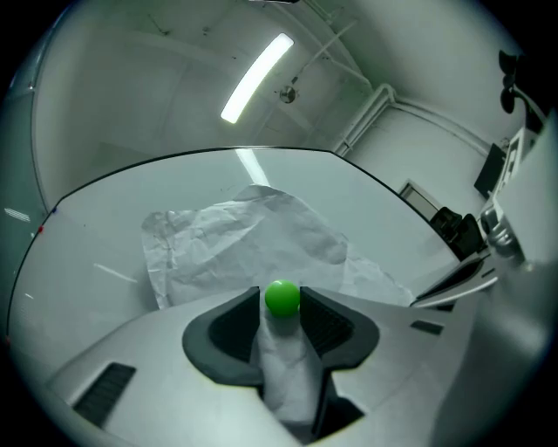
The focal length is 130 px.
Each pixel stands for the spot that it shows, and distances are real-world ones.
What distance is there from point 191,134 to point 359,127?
89.59 inches

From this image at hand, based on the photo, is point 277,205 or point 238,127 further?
point 238,127

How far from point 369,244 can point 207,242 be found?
8.06 inches

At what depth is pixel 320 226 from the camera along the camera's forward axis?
169mm

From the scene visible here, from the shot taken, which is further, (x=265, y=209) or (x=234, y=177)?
(x=234, y=177)

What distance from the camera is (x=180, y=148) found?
4.453 feet

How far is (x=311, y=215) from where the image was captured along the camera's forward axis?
0.593 feet

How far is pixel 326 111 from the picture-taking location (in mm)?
1708

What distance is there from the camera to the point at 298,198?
198 mm

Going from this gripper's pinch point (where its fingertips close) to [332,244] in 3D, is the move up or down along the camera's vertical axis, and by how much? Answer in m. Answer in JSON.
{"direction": "up", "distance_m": 0.027}

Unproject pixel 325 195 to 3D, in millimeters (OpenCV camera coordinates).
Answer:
(85, -49, 227)

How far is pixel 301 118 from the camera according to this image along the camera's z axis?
1690 millimetres

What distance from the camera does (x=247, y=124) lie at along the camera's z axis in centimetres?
150.4

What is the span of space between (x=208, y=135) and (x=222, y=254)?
1936 mm

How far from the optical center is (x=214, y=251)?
0.390ft

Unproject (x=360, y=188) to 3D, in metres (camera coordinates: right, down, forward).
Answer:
(0.198, -0.084, 0.283)

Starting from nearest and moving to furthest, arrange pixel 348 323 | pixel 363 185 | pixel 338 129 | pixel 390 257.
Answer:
pixel 348 323
pixel 390 257
pixel 363 185
pixel 338 129

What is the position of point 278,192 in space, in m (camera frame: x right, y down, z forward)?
(0.000, -0.047, 0.198)

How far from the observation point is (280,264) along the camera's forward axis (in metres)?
0.125

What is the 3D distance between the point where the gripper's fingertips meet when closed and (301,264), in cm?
2.7

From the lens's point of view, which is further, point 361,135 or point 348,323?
point 361,135

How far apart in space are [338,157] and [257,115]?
1.669m

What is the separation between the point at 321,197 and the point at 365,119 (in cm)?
218.0

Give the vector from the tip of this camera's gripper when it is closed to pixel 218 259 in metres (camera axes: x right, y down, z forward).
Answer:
(-0.064, -0.019, 0.004)

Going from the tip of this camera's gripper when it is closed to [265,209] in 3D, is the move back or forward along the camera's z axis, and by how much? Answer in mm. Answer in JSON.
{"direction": "forward", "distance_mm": 64}

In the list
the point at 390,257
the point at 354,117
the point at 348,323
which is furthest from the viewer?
the point at 354,117

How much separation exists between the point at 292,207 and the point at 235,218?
80 millimetres
